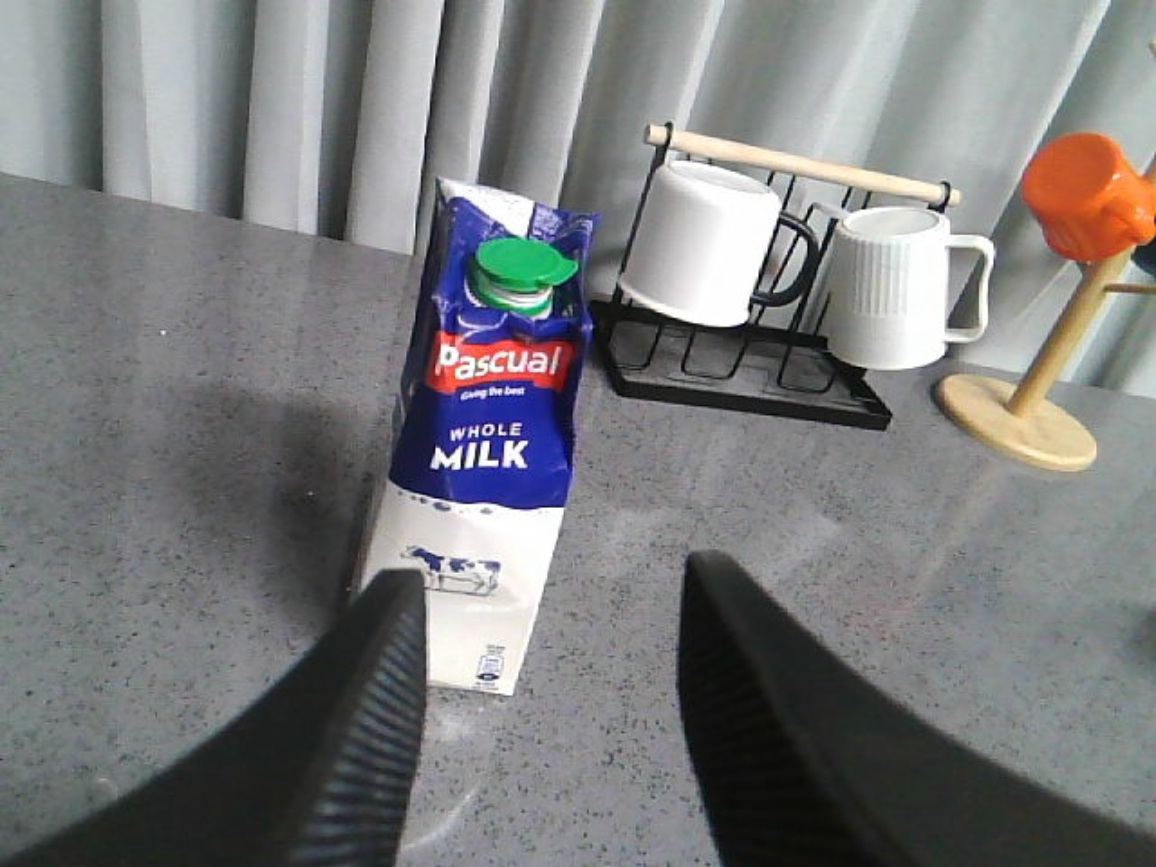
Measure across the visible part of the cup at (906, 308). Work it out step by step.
Actual size ~ 11.6 cm
Edge pixels: (899, 368), (918, 208)
Size in pixels = sqrt((918 - 899)**2 + (368 - 208)**2) = 161 px
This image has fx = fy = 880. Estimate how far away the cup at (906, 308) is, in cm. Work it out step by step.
Distance = focal length * actual size / size in pixels = 880 * 11.6 / 161 = 63.4 cm
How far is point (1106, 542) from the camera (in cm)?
63.7
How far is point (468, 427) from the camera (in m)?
0.31
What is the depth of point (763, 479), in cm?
59.5
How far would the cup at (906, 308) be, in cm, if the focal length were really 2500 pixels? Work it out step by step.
Distance = focal length * actual size / size in pixels = 2500 * 11.6 / 161 = 180.1 cm
